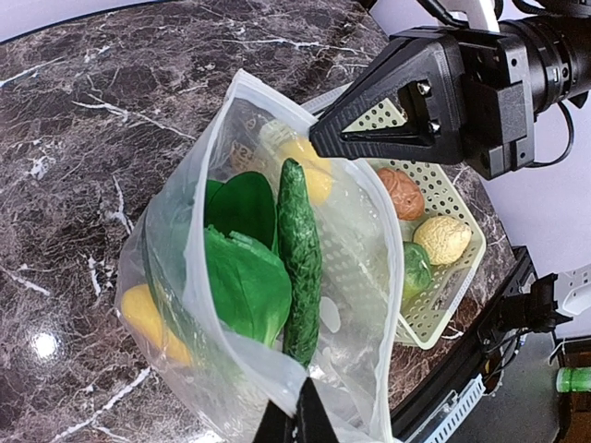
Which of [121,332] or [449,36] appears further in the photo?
[121,332]

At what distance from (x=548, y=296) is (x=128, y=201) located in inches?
23.48

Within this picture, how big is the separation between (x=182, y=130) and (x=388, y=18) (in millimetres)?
622

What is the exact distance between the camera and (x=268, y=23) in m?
0.475

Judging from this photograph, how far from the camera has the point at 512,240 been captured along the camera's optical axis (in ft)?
2.060

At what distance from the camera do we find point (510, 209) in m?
0.609

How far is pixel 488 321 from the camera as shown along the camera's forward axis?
0.460 meters

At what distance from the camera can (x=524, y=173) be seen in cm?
55.0

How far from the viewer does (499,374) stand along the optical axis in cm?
44.6

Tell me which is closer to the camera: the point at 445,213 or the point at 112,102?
the point at 112,102

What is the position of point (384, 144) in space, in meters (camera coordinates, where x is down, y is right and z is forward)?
(-0.040, 0.050, 0.154)

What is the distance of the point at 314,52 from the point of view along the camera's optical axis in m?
0.494

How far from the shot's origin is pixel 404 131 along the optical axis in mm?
163

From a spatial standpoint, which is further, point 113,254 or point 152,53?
point 152,53

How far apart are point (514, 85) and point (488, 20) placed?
0.117ft

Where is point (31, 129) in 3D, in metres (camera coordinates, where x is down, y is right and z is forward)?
(-0.111, -0.304, 0.280)

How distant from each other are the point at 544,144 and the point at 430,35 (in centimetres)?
58.6
